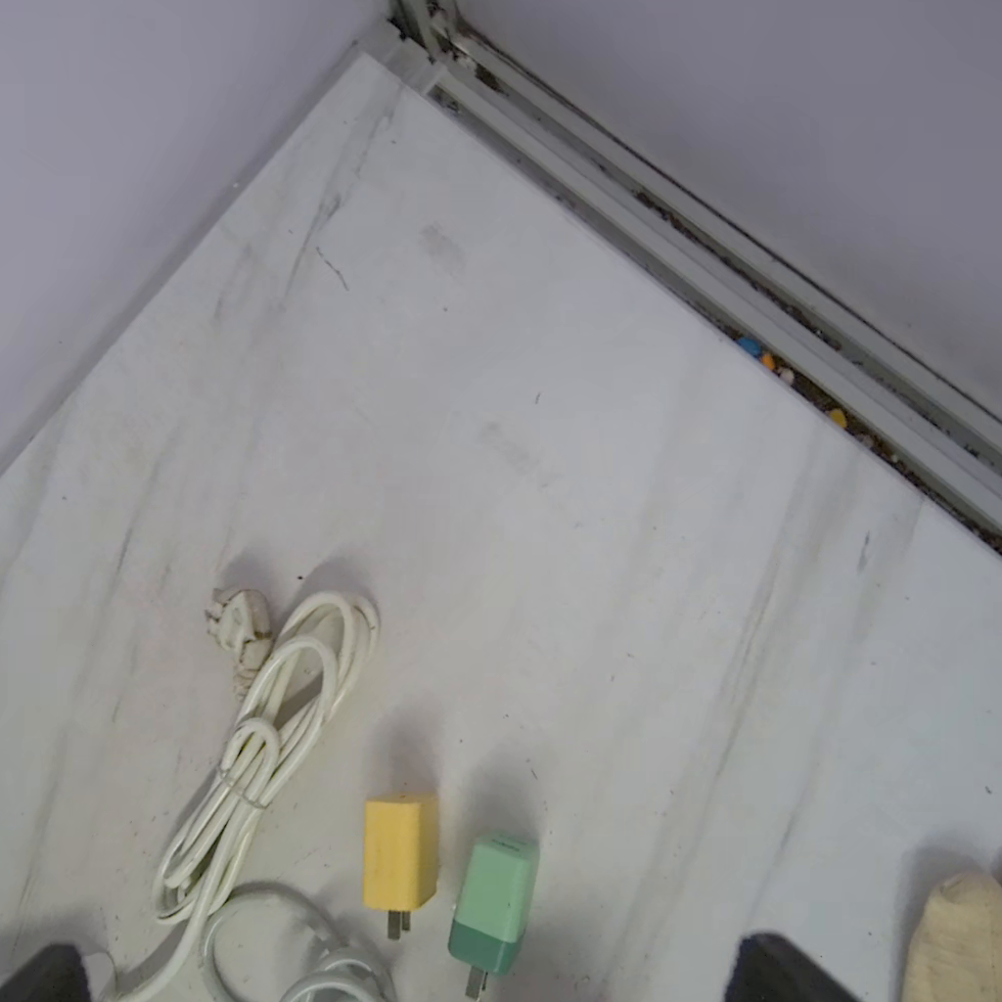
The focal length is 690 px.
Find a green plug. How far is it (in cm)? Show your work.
Location: (489, 924)
Edge pixels: (470, 997), (510, 837)
Size in the image = sqrt((510 - 470)**2 + (997 - 837)**2) = 165 px
Physical size ~ 6.9 cm
Distance = focal length * physical size / size in the image = 690 * 6.9 / 165 = 28.9 cm
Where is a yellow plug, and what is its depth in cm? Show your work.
Location: (400, 818)
Edge pixels: (364, 866), (437, 868)
Size in the image = sqrt((437 - 364)**2 + (868 - 866)**2) = 73 px
Physical size ~ 3.4 cm
Distance = focal length * physical size / size in the image = 690 * 3.4 / 73 = 32.1 cm
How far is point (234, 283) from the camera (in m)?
0.43
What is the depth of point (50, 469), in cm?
46.1
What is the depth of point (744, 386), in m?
0.33
